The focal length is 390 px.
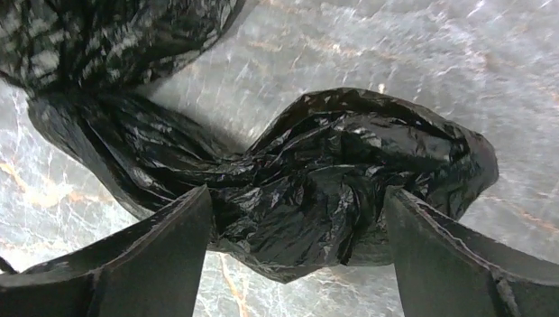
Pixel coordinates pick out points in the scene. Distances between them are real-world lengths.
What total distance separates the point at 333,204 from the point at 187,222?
5.8cm

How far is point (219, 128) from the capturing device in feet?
0.770

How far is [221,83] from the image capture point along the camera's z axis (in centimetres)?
23.6

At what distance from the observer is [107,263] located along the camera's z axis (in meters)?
0.080

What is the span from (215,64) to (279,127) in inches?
3.78

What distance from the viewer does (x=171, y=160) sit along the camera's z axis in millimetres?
176

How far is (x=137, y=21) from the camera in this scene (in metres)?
0.206

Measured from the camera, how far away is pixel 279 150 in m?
0.155

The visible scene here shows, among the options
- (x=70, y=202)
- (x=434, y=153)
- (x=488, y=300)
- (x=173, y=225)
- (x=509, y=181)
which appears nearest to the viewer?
(x=488, y=300)

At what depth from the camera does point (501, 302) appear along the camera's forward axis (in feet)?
0.197

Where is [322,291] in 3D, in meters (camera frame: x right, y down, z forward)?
(0.024, 0.074, 0.217)

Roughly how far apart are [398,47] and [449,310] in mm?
165

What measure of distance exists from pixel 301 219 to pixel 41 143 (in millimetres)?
199

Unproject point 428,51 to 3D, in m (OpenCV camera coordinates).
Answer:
(0.083, -0.059, 0.210)

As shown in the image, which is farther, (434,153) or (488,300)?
(434,153)

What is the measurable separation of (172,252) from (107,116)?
0.114m

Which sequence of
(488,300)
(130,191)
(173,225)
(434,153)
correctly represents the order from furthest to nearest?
1. (130,191)
2. (434,153)
3. (173,225)
4. (488,300)

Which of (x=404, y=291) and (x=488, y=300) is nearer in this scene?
(x=488, y=300)

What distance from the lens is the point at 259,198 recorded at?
15.3cm

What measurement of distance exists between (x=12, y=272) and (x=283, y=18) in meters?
0.237

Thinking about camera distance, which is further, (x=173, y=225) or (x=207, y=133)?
(x=207, y=133)

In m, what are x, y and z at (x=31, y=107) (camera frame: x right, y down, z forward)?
(-0.130, -0.027, 0.210)

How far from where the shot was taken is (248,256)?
6.16 inches
